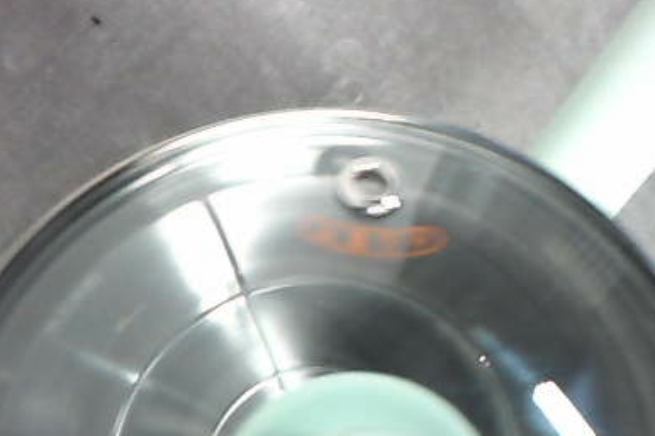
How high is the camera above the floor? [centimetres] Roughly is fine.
29 cm

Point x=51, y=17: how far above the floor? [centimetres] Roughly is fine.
0 cm

